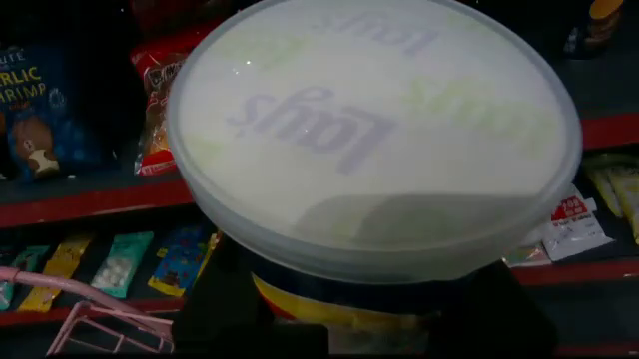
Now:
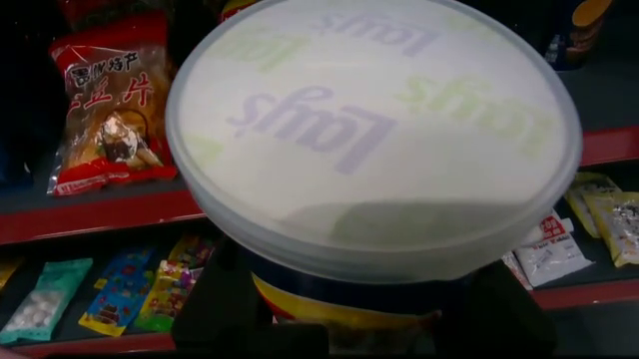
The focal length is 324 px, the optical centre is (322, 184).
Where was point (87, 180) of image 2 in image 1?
[165, 163]
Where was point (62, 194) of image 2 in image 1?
[145, 175]
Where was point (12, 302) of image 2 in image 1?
[93, 266]
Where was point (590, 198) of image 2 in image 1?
[616, 179]
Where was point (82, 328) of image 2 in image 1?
[150, 289]
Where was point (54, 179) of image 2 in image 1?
[138, 162]
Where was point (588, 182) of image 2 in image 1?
[616, 164]
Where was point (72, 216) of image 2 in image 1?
[156, 192]
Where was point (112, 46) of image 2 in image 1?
[180, 50]
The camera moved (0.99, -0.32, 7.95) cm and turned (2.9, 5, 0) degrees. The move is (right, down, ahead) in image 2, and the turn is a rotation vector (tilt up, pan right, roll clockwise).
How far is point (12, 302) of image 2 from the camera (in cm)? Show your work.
Match in image 1: (93, 266)
Lens distortion: small
With the camera's turn undone = (93, 266) rotated by (-2.9, -5, 0) degrees = (44, 290)
Shift in x = 44 - 12 = 32 px
Pixels from centre = 44 - 322 = -278 px
Depth = (focal length * move right - pixels from centre * move ahead) / shift = (324 * 0.99 - (-278) * 7.95) / 32 = (320.76 - (-2210.1)) / 32 = 2530.86 / 32 = 79.1 cm
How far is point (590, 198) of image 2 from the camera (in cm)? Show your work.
Match in image 1: (616, 179)
Lens distortion: small
With the camera's turn undone = (616, 179) rotated by (-2.9, -5, 0) degrees = (568, 195)
Shift in x = 568 - 590 = -22 px
Pixels from centre = 568 - 322 = 246 px
Depth = (focal length * move right - pixels from centre * move ahead) / shift = (324 * 0.99 - 246 * 7.95) / (-22) = (320.76 - 1955.7) / (-22) = -1634.94 / (-22) = 74.3 cm
